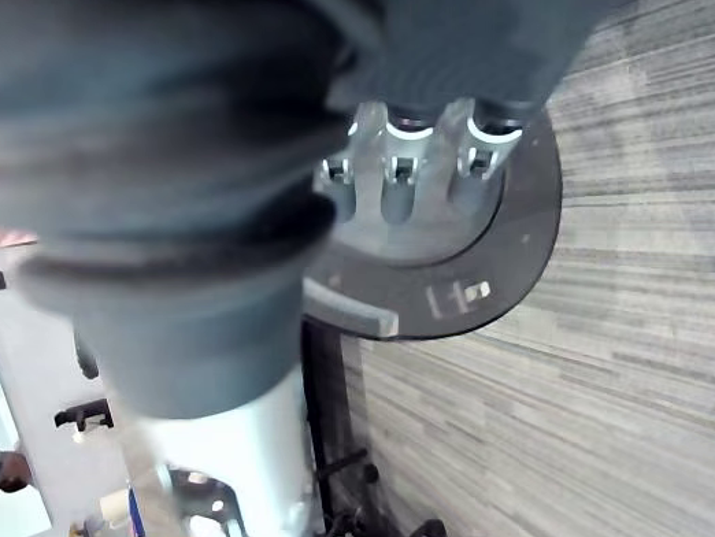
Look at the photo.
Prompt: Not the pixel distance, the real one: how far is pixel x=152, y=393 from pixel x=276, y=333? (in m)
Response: 0.022 m.

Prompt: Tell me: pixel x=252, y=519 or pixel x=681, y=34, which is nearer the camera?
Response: Pixel x=252, y=519.

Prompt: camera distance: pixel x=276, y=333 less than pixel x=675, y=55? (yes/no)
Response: Yes.

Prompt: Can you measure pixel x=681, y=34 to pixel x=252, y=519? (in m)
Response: 0.694 m.

